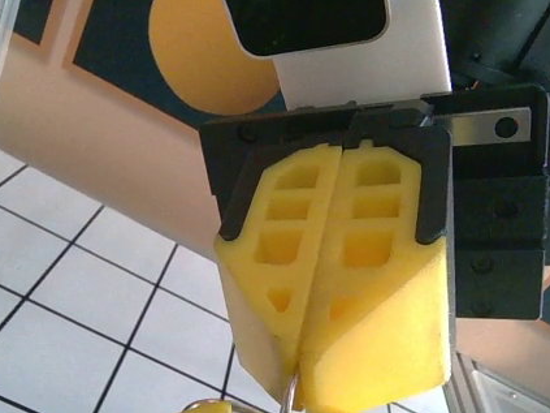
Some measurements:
The straight-line distance between the surface at 394,412 and the surface at 126,52 is 53 cm.
The straight-line distance between the surface at 321,108 and the surface at 437,72 is 4 cm.
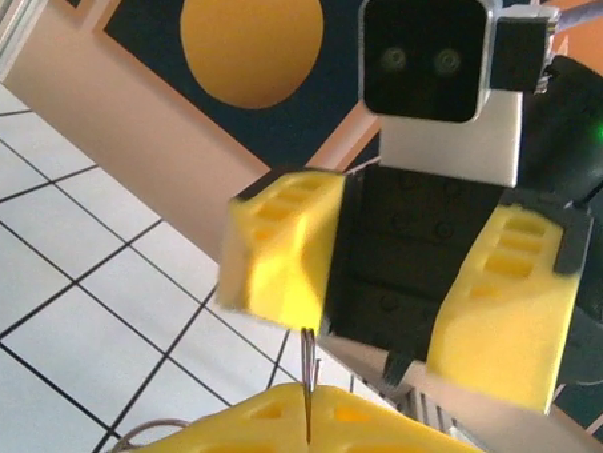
The straight-line distance between the surface at 160,409 and the surface at 372,277 is 28 cm.
The straight-line distance between the surface at 397,275 and the surface at 189,363 is 33 cm.
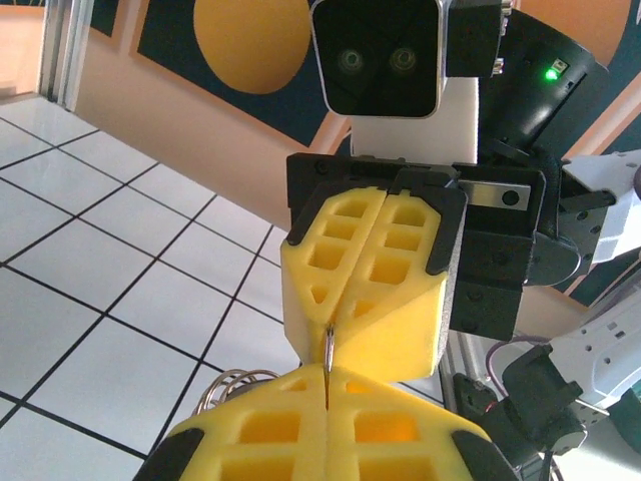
The straight-line distance between the surface at 21,403 and the surface at 15,284 is 12 cm.
The straight-line distance between the surface at 593,132 and the surface at 81,169 is 73 cm.
